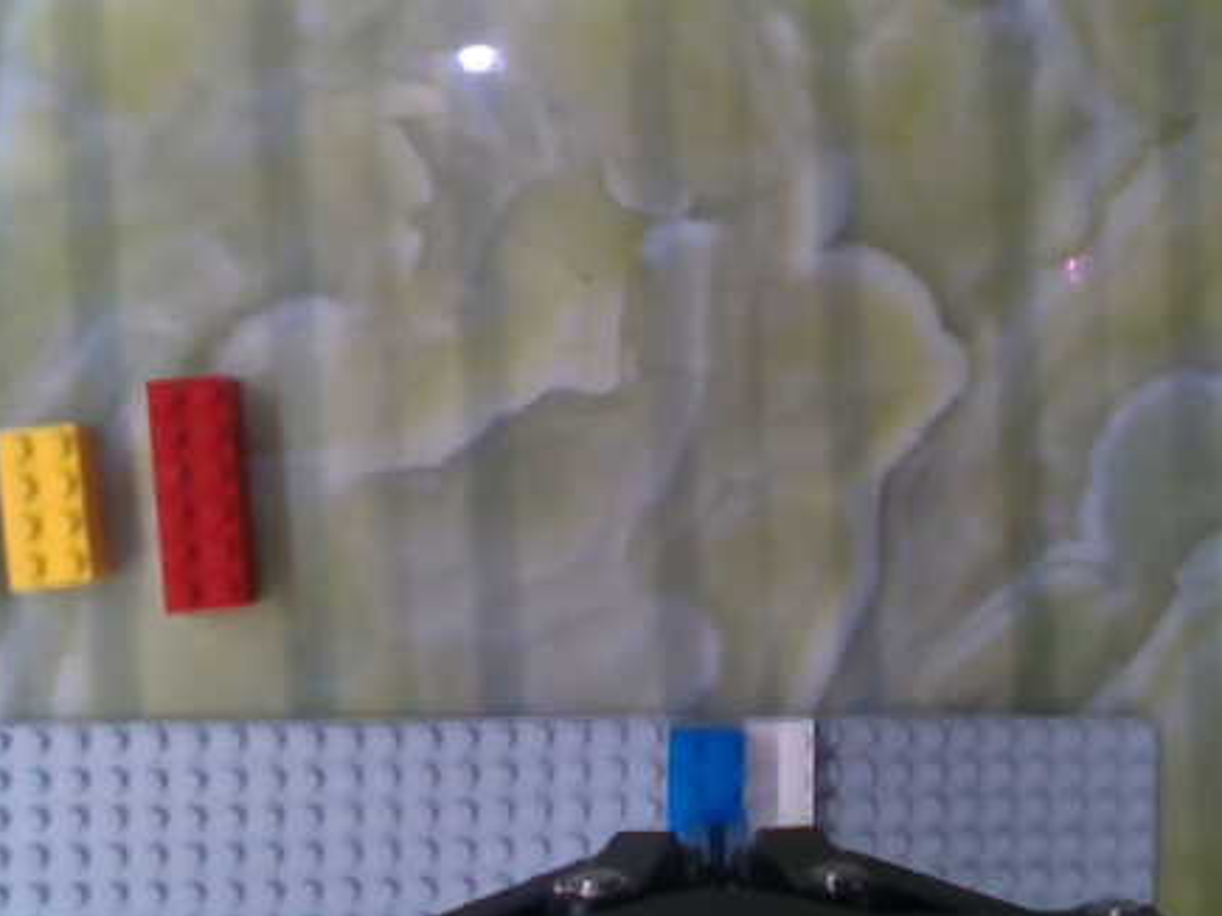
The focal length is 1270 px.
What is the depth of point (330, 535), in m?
0.27
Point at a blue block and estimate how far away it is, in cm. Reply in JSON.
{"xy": [706, 746], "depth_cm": 27.0}
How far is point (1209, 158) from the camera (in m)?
0.29
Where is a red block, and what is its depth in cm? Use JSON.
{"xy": [192, 406], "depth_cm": 26.1}
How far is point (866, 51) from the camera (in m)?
0.28
